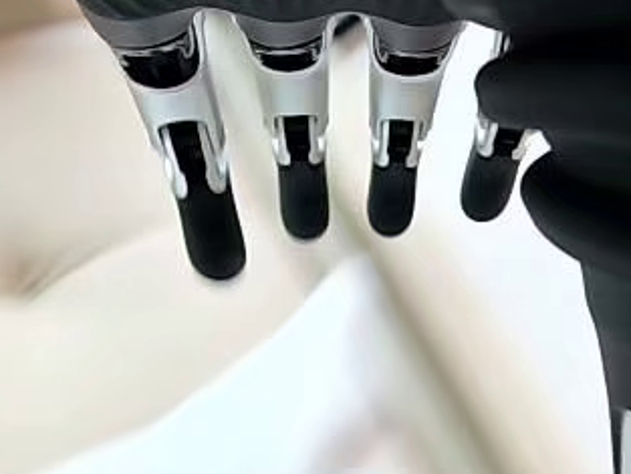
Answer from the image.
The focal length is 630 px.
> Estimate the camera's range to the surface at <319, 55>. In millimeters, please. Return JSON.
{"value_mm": 162}
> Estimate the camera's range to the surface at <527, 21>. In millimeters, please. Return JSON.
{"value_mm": 61}
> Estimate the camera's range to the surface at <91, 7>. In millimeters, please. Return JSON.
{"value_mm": 104}
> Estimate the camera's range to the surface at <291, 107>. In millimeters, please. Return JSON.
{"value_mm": 174}
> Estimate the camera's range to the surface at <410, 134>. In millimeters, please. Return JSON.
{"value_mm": 182}
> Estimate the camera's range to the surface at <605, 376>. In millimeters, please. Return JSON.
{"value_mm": 70}
